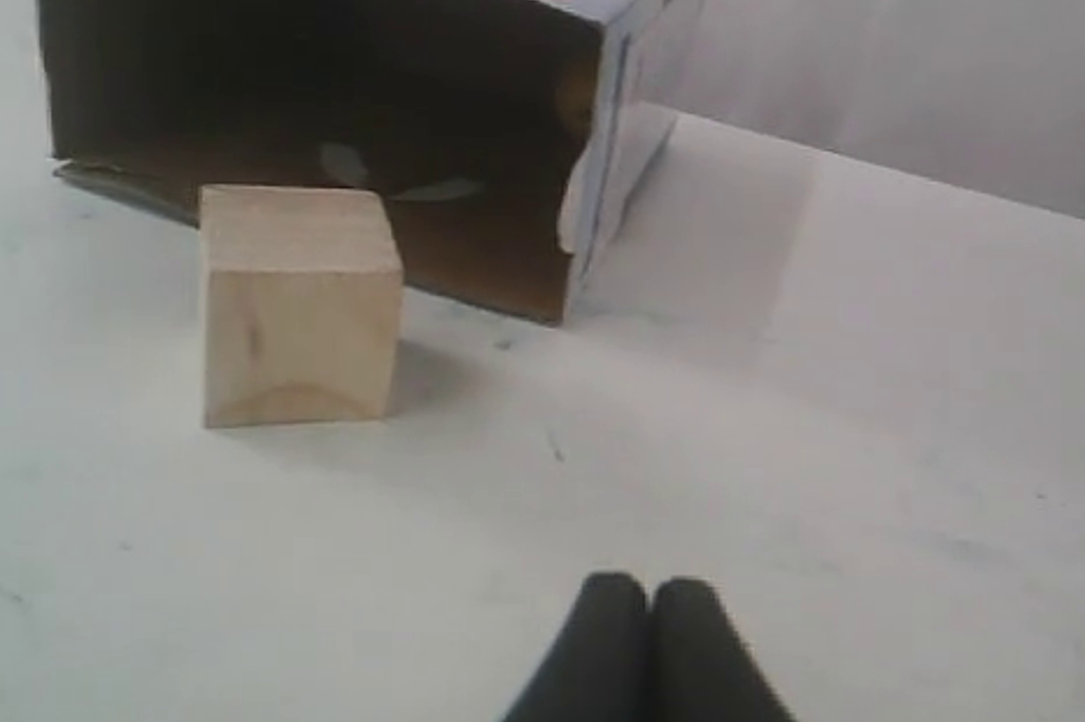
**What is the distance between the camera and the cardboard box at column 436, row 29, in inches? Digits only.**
17.4

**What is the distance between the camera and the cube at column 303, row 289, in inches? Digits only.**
14.4

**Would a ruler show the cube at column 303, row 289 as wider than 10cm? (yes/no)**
no

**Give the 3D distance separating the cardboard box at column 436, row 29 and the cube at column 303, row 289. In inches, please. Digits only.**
5.2

